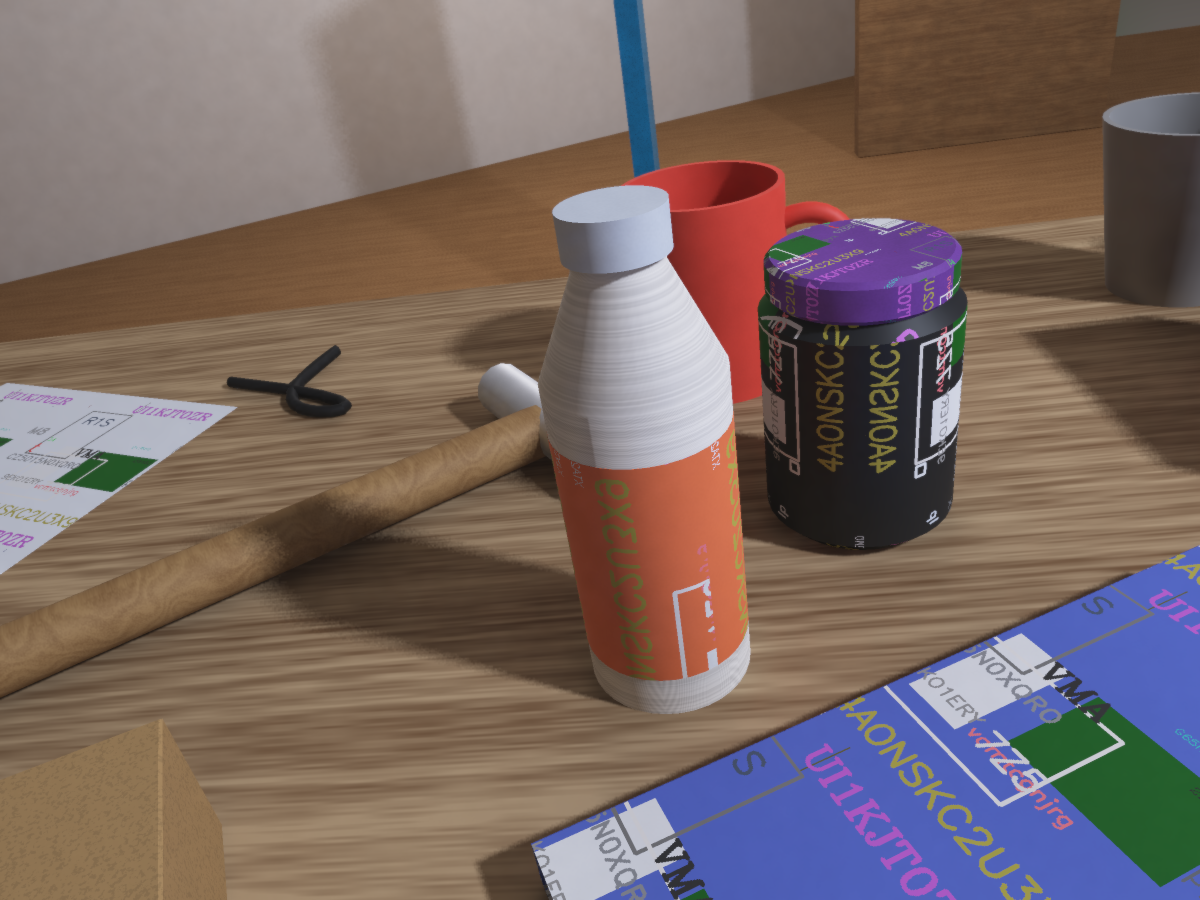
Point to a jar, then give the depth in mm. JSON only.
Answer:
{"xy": [862, 379], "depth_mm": 301}

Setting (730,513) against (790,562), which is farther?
(790,562)

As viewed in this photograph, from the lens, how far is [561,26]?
12.286ft

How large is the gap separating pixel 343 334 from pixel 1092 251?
0.477 metres

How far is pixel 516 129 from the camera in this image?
3.854m

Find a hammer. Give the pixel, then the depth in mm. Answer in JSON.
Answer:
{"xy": [277, 539], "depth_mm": 370}

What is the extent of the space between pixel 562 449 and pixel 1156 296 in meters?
0.386

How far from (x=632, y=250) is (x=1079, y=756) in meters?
0.174

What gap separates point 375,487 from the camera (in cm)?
38.8

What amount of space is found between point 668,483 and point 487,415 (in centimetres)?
25.0

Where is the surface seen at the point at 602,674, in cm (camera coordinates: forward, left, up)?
(29.7, -0.1, -7.4)

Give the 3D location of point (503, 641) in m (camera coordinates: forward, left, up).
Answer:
(0.329, 0.035, -0.070)

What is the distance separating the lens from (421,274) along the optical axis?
277.3 centimetres

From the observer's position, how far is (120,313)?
9.377 ft

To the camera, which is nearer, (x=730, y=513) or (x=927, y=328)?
(x=730, y=513)

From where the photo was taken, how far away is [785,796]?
23.8 cm

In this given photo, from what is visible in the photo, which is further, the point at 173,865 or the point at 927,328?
the point at 927,328

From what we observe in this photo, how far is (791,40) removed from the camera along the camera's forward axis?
4179 millimetres

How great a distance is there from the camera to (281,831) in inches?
10.70
